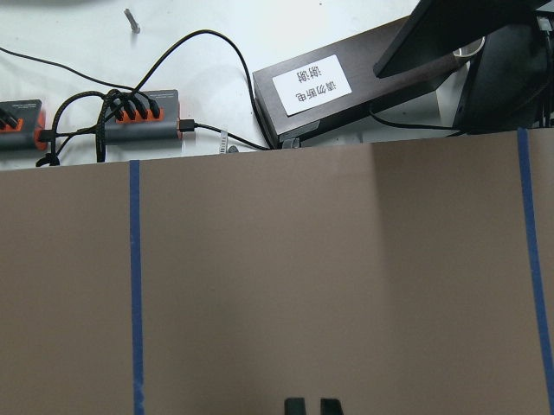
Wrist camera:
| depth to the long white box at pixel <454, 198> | Not visible |
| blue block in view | No |
